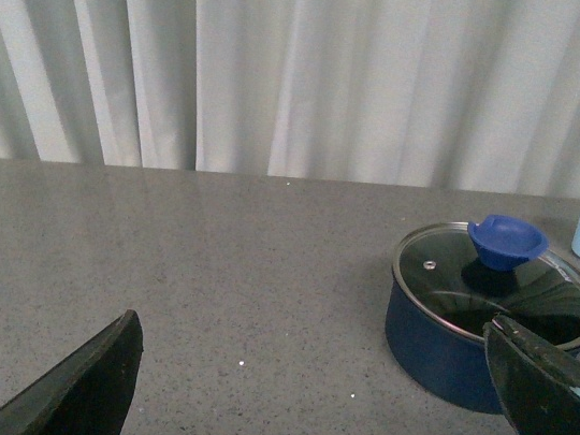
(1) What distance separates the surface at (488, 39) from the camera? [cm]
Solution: 65.1 centimeters
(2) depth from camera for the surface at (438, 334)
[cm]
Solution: 34.1 centimeters
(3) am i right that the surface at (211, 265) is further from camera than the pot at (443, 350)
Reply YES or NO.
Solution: YES
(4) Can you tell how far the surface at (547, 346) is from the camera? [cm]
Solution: 8.8 centimeters
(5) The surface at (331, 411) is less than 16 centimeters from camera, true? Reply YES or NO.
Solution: NO
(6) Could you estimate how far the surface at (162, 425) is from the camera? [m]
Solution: 0.331 meters
